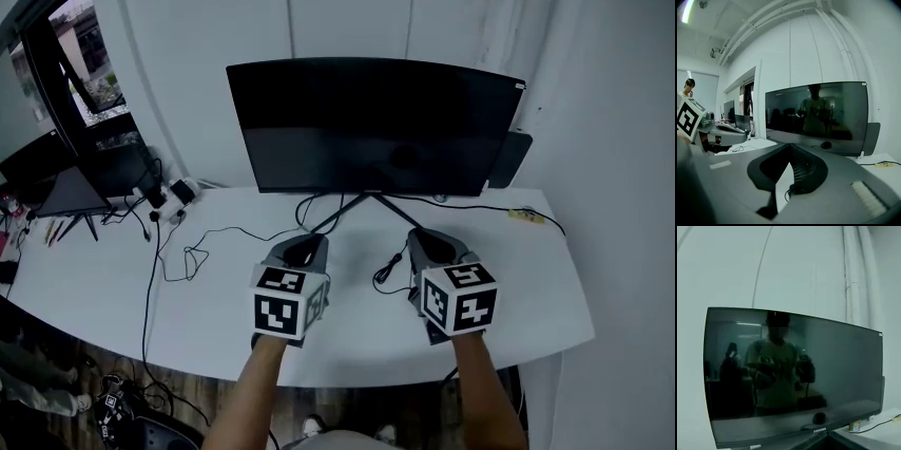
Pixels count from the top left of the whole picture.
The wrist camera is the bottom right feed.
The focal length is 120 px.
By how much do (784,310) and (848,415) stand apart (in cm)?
51.8

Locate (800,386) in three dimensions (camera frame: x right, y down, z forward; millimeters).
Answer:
(28, 130, 318)

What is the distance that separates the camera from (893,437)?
27.5 cm

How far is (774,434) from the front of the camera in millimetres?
276

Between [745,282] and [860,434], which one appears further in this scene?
[745,282]

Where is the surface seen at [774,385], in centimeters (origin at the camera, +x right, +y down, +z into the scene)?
(-4.1, 11.9, 30.5)

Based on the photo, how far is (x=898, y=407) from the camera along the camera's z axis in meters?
0.53

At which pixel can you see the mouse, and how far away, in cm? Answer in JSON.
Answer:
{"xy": [819, 419], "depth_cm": 30.8}

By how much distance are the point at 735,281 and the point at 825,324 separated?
453 millimetres

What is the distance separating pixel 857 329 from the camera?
15.50 inches

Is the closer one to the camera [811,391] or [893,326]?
[811,391]

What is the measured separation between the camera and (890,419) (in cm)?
41.7

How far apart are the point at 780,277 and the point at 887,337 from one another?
80.5cm

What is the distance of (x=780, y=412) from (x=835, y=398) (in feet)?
0.57

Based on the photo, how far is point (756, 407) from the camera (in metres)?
0.28

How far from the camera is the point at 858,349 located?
1.253 ft

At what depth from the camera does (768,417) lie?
0.934 ft

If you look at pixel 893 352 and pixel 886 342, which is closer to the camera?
pixel 893 352
